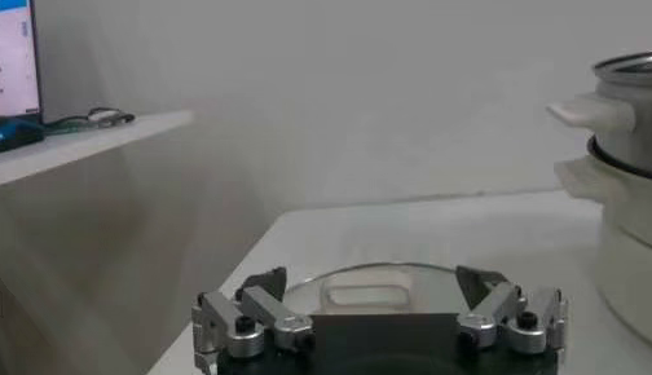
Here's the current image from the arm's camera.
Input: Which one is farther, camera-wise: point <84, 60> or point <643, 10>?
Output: Point <84, 60>
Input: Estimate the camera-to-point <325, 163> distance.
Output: 754 mm
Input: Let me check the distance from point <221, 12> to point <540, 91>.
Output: 535 mm
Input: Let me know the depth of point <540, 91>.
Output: 643 mm
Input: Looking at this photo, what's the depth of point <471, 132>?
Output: 685 mm
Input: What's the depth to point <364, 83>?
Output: 699 mm
